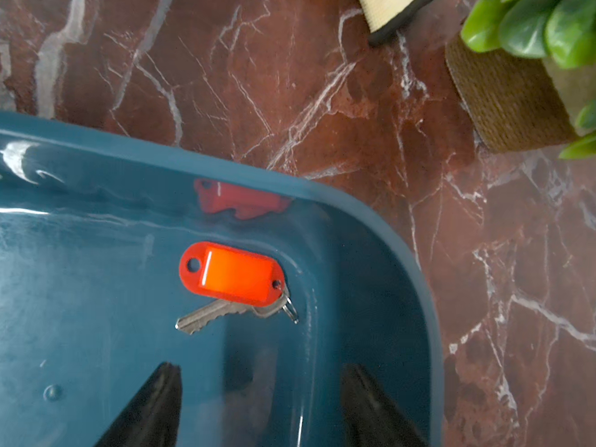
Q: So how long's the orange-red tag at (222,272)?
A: close to 4.9 centimetres
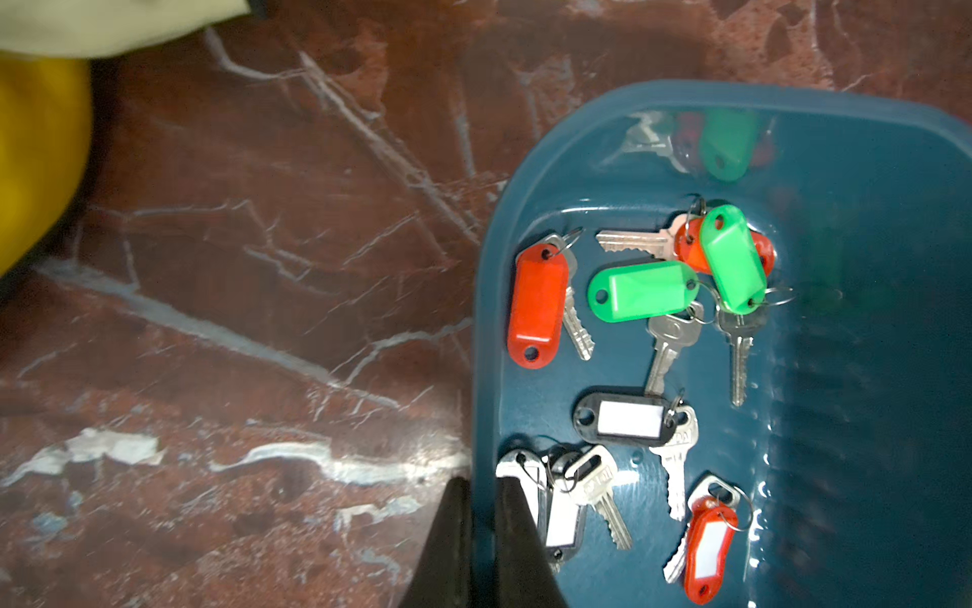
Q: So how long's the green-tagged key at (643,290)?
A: close to 5.0 centimetres
